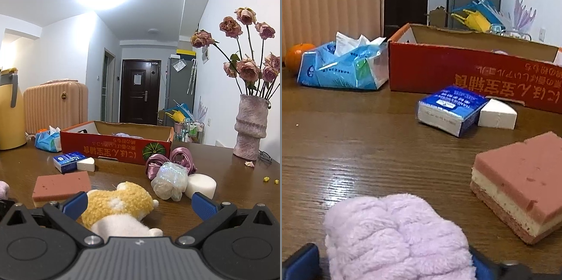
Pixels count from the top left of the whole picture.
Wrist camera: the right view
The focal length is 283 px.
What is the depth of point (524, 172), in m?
0.176
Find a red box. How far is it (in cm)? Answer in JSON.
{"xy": [497, 79], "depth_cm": 33.2}
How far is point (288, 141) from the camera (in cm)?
26.8
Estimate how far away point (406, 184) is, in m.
0.217
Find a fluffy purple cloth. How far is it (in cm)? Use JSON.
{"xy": [398, 253], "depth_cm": 10.9}
